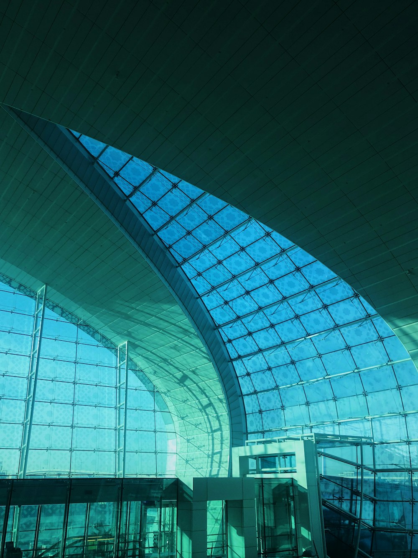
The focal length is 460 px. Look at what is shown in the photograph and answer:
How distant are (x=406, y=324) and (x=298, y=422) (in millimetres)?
15046

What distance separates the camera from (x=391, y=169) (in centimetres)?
1567

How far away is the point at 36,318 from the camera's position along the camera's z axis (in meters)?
34.1

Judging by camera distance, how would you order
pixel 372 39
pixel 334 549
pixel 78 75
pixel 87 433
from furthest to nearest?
pixel 87 433 > pixel 334 549 > pixel 78 75 > pixel 372 39

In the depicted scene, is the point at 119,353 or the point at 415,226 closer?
the point at 415,226

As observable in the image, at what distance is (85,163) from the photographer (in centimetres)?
2366

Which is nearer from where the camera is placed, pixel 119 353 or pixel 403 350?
pixel 403 350

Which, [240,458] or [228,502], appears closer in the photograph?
[228,502]

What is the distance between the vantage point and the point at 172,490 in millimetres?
19328

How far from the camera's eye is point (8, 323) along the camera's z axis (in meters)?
33.5

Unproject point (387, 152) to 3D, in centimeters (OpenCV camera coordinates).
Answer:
(584, -415, 1520)

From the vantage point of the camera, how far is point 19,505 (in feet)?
52.3

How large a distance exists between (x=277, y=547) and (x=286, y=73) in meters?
19.4

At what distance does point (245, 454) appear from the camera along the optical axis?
25672mm

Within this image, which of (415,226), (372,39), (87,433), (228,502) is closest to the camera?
(372,39)

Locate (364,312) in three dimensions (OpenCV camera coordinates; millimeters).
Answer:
(9323, 2008, 27859)

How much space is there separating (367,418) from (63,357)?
22.0 m

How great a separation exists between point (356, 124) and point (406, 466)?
20.8m

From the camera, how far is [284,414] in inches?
1335

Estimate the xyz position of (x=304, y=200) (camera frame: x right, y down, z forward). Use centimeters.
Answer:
(363, -298, 1770)

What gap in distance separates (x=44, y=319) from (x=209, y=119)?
23.2 m

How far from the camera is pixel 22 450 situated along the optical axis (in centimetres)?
3091

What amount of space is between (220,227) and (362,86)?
573 inches
